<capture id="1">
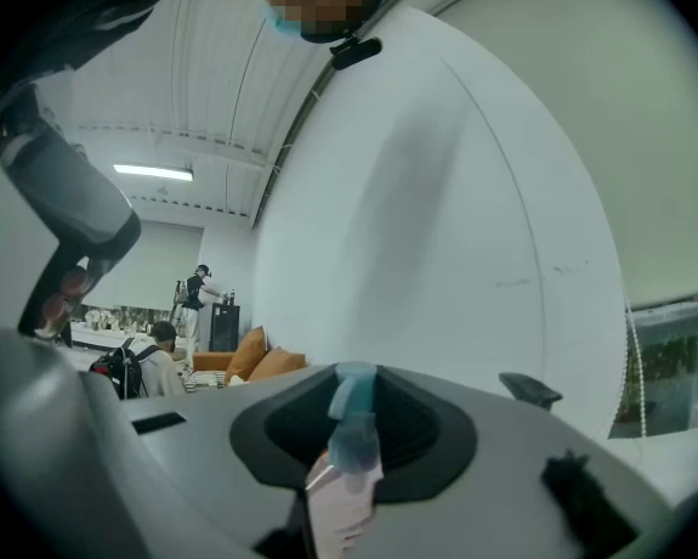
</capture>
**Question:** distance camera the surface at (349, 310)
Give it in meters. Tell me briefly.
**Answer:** I'd estimate 0.43 metres.

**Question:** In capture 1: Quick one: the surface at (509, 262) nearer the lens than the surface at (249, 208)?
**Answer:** yep

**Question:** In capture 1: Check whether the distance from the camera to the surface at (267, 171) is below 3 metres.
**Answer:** yep

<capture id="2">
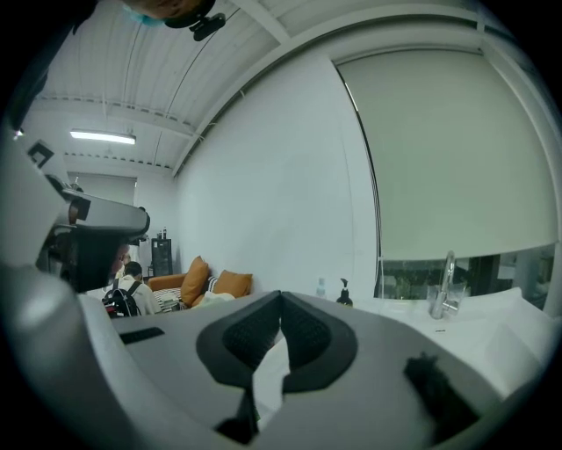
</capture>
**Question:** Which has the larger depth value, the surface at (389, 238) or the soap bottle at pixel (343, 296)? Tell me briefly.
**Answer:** That would be the surface at (389, 238).

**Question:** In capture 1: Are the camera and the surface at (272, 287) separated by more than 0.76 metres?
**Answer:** yep

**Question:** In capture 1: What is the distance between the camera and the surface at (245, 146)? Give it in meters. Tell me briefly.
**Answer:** The depth is 1.77 metres.

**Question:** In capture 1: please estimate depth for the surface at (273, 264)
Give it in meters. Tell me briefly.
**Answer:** Looks like 1.38 metres.

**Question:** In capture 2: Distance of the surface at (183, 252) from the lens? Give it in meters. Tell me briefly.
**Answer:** That's 2.06 metres.

